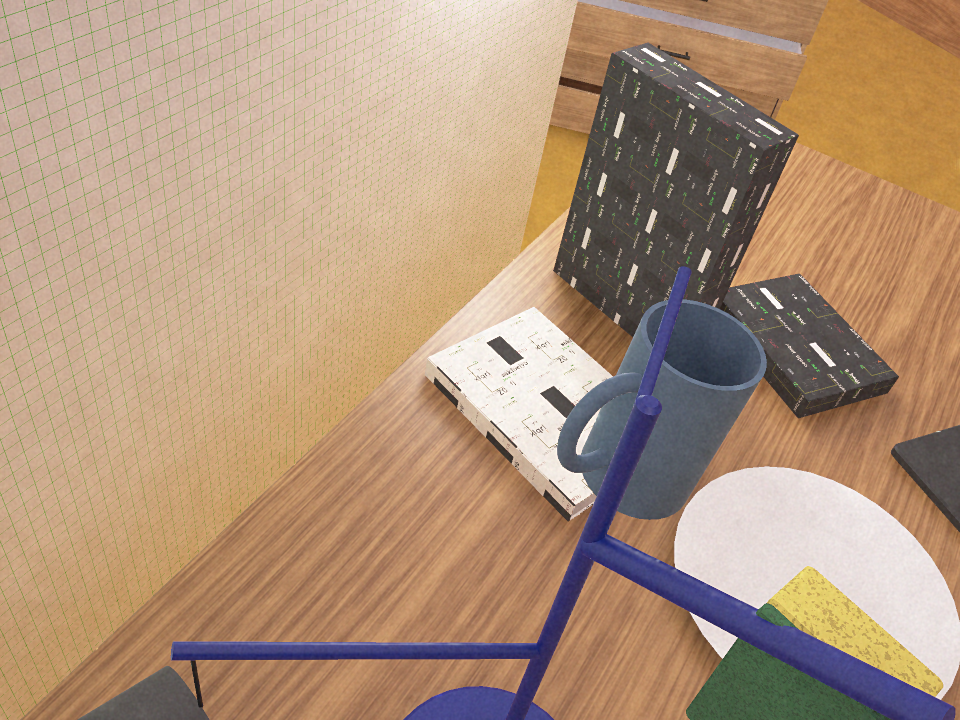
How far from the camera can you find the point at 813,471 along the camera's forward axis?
0.889m

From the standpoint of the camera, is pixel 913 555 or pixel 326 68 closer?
pixel 913 555

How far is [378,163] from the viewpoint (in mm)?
1136

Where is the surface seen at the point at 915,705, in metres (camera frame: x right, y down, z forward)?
(0.141, 0.112, 0.289)

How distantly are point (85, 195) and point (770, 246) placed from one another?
81.2 cm

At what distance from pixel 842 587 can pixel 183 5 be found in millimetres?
752

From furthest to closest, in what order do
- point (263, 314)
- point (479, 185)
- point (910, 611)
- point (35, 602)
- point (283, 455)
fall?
point (479, 185), point (283, 455), point (263, 314), point (35, 602), point (910, 611)

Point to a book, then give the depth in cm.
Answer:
[524,398], 86.6 cm

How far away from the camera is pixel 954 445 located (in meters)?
0.928

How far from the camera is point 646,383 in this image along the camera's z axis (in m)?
0.381

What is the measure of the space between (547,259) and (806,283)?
308 millimetres

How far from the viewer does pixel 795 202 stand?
4.051 feet

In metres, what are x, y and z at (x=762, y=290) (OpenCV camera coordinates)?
(0.328, -0.081, 1.037)

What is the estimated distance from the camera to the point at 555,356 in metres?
0.914

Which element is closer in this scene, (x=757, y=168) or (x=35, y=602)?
(x=757, y=168)

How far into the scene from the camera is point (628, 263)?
94.9 centimetres

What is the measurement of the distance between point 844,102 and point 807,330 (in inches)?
107.96

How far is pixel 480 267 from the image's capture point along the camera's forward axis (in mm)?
1642
